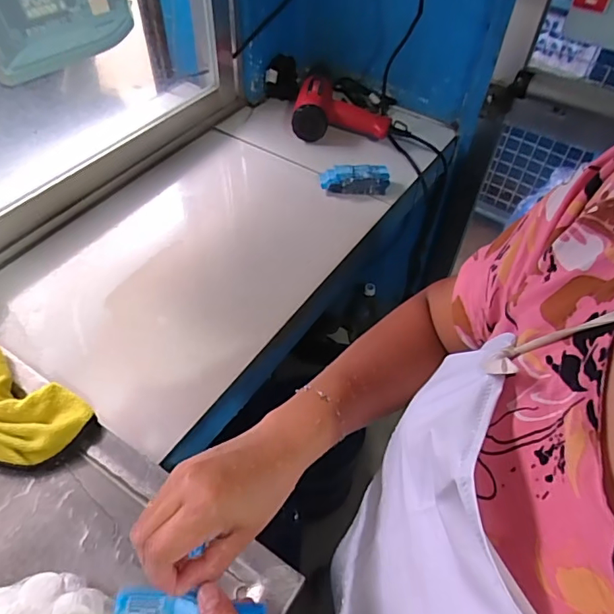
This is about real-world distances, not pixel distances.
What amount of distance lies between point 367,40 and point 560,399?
1040mm

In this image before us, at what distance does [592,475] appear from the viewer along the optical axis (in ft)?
0.697

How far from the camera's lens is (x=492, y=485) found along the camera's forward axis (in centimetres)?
26.5

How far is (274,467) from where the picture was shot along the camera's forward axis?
1.130 feet

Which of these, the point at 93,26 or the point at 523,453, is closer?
the point at 523,453

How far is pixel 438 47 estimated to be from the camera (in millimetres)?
914

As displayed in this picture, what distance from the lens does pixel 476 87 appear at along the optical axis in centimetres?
94.9

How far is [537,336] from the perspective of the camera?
27.6 cm

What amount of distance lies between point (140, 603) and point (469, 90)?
0.988m

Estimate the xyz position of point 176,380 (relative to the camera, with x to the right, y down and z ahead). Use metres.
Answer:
(-0.172, 0.096, 0.642)

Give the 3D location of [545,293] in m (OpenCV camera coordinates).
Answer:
(0.135, -0.008, 0.281)

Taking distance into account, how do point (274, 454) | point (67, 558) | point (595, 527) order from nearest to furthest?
1. point (595, 527)
2. point (274, 454)
3. point (67, 558)

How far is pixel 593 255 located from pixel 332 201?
63.8 cm

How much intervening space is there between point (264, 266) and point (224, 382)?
22.4 centimetres

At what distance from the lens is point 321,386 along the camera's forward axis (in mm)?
403

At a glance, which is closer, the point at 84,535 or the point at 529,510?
the point at 529,510

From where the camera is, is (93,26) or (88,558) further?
(93,26)

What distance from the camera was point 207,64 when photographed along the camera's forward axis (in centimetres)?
102.4

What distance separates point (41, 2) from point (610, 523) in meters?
0.809

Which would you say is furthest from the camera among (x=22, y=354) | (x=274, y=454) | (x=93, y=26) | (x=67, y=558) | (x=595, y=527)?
(x=93, y=26)

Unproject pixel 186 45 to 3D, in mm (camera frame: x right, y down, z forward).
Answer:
(-256, -557, 1037)

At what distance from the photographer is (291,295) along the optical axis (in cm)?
75.6

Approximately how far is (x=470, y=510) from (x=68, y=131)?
807mm
